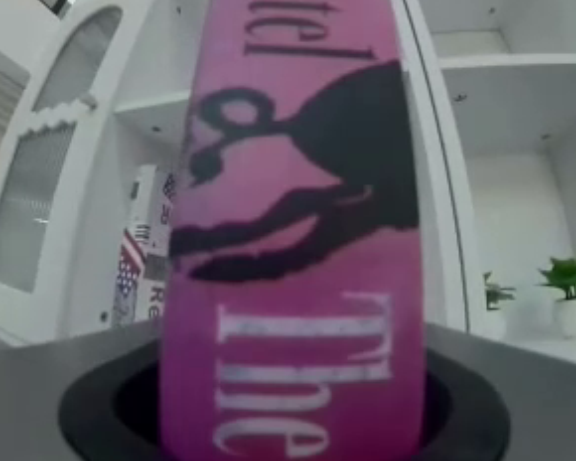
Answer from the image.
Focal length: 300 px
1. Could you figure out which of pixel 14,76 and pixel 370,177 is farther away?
Pixel 14,76.
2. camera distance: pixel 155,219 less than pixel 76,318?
Nope.
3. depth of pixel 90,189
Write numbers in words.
Thirty-four centimetres.
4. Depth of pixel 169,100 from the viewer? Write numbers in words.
Thirty-four centimetres.
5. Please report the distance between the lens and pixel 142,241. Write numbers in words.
Thirty-nine centimetres.
